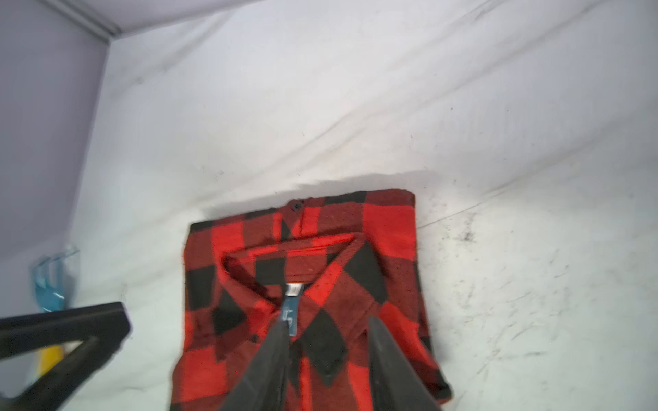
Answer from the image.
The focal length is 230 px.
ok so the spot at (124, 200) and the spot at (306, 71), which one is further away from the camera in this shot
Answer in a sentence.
That would be the spot at (124, 200).
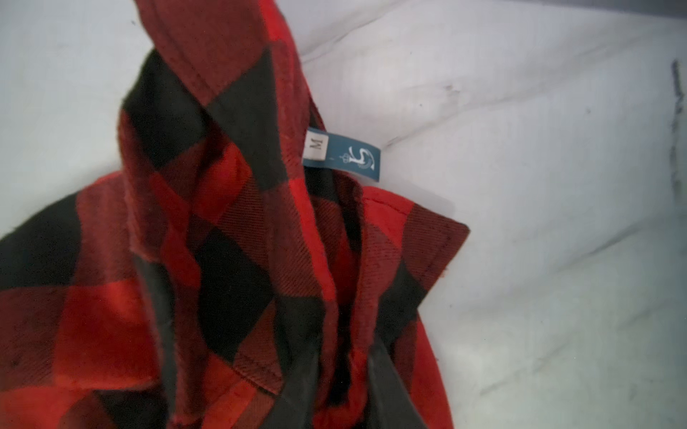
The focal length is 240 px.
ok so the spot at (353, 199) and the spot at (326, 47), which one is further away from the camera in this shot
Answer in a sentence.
That would be the spot at (326, 47).
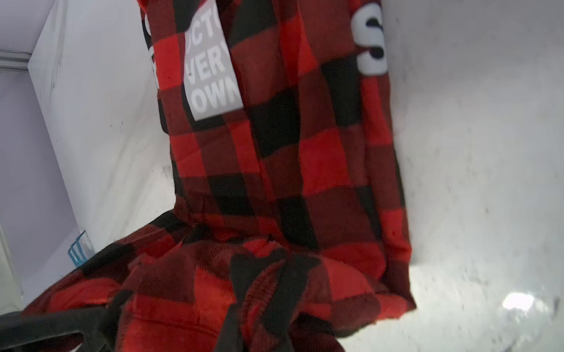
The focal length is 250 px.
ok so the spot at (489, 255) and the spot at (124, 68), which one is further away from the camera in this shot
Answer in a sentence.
That would be the spot at (124, 68).
